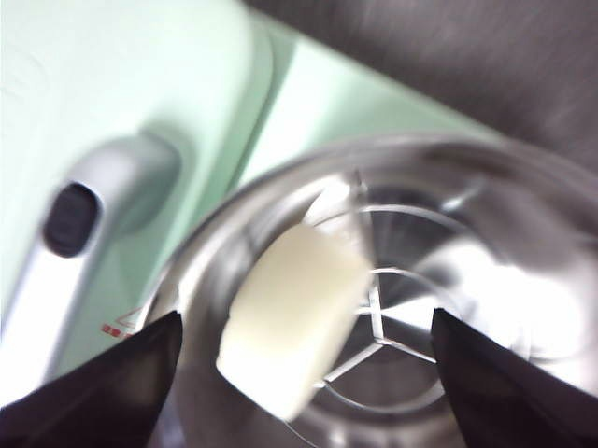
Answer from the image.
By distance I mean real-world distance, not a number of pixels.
[request] I'm wondering how far point [134, 128] is from point [163, 236]. Answer in a sentence.
[reply] The vector from point [163, 236] to point [134, 128] has a length of 0.040m.
[request] If I'm looking through this camera, how far away is point [408, 158]? Answer in a sentence.
[reply] The camera sees point [408, 158] at a depth of 0.132m.
[request] Let me know the depth of point [291, 268]. Answer in a sentence.
[reply] The camera is separated from point [291, 268] by 0.131m.
[request] What is the depth value of point [134, 128]? Answer in a sentence.
[reply] The distance from the camera to point [134, 128] is 0.146m.
[request] Measured from the camera, is point [266, 397] farther than point [163, 236]? Write 1 for yes and 0 for no.
[reply] 0
[request] Give me the depth of point [395, 165]. Answer in a sentence.
[reply] The range from the camera to point [395, 165] is 0.138m.
[request] Tell me if point [124, 25] is beyond 0.3m from the camera. Write 1 for yes and 0 for no.
[reply] 0
